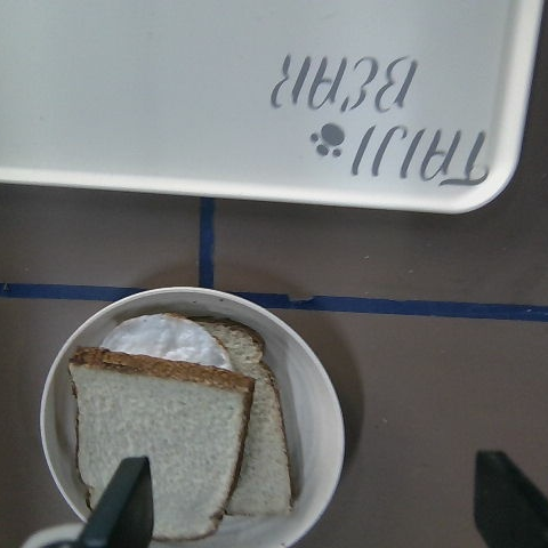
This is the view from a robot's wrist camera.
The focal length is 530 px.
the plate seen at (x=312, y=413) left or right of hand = Right
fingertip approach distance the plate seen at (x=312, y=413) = 175 millimetres
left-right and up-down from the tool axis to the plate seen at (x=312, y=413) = Right 14 millimetres; down 51 millimetres
